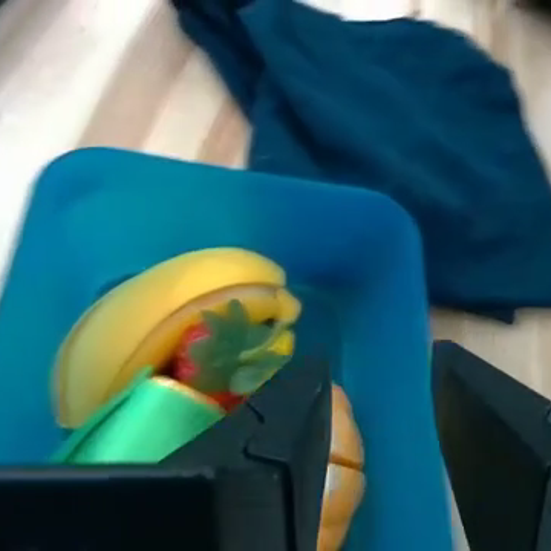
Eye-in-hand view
To bring the yellow banana at pixel 121,339 to the dark navy cloth at pixel 377,101, should the robot move it toward the left or the right side of the image?
Options: right | left
-> right
To get to the dark navy cloth at pixel 377,101, does the yellow banana at pixel 121,339 need to travel up or down in the frame?
Options: up | down
-> up
Imagine the robot picked up the yellow banana at pixel 121,339 and placed it at the dark navy cloth at pixel 377,101. Would it have moved the object closer to the camera or farther from the camera?
Options: closer | farther
-> farther
